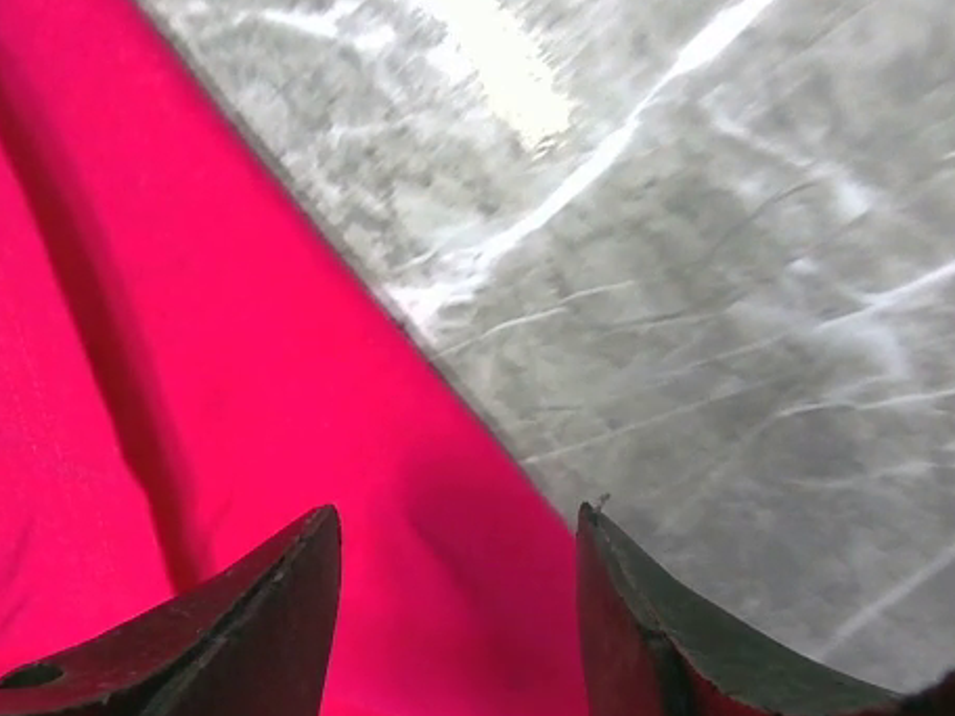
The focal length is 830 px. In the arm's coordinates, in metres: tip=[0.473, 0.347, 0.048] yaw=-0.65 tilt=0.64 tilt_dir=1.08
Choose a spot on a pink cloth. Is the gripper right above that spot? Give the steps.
Pink cloth: pixel (93, 361)
Going straight down, the gripper lands at: (473, 484)
Gap right in the picture ≈ -0.082 m
Gap up in the picture ≈ 0.025 m
Picture right, in the arm's axes = (cos(yaw), sin(yaw)) = (cos(-0.65), sin(-0.65)) = (0.796, -0.605)
Picture up, in the arm's axes = (-sin(yaw), cos(yaw)) = (0.605, 0.796)
Move = gap right × picture right + gap up × picture up = -0.082 × (0.796, -0.605) + 0.025 × (0.605, 0.796) = (-0.050, 0.070) m
Goal = tip + move = (0.473, 0.347) + (-0.050, 0.070) = (0.423, 0.417) m
Distance to move = √((-0.050)² + 0.070²) = 0.086 m
Lined up (within 0.02 m)? 0.086 ≥ 0.02, so no
